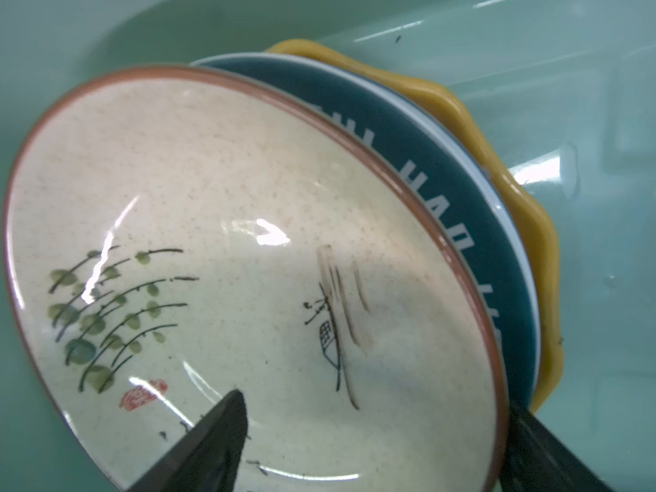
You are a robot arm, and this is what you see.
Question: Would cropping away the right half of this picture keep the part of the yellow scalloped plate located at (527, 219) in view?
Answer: no

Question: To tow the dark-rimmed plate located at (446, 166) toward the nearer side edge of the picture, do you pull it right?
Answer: yes

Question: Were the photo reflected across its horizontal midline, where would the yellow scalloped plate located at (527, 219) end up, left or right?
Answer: right

